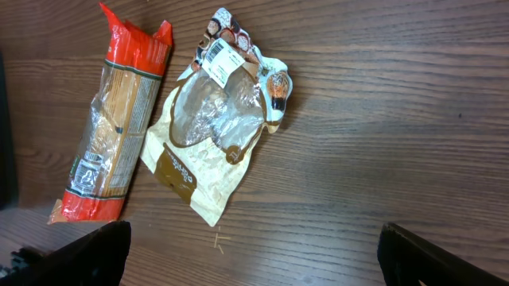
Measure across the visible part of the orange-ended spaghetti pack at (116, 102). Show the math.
Actual span: about 26.8 cm
Edge pixels: (89, 220), (135, 26)
Span in pixels = sqrt((135 - 89)^2 + (220 - 26)^2) = 199 px
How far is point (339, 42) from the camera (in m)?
0.26
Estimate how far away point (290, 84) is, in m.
0.25
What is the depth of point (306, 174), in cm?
28.4
